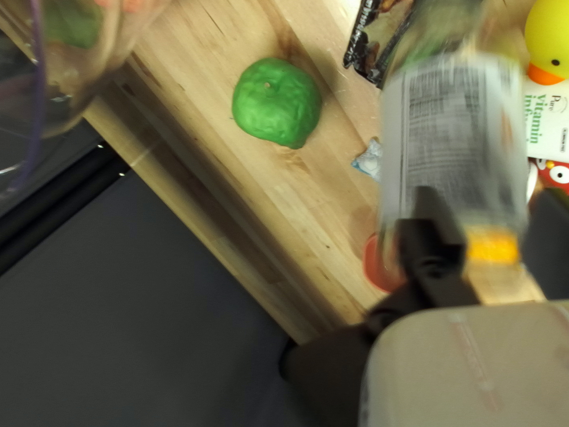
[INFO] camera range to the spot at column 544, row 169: 30.1 centimeters
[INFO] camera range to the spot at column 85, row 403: 47.5 centimeters
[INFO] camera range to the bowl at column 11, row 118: 48.7 centimeters
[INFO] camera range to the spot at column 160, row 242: 58.6 centimeters
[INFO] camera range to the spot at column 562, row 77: 23.5 centimeters
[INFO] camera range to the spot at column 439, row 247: 11.5 centimeters
